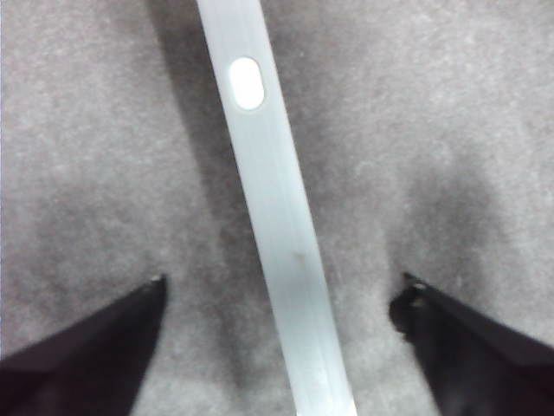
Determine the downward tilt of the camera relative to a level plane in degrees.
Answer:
around 86 deg
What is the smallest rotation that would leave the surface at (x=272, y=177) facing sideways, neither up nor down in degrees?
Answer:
around 78 deg
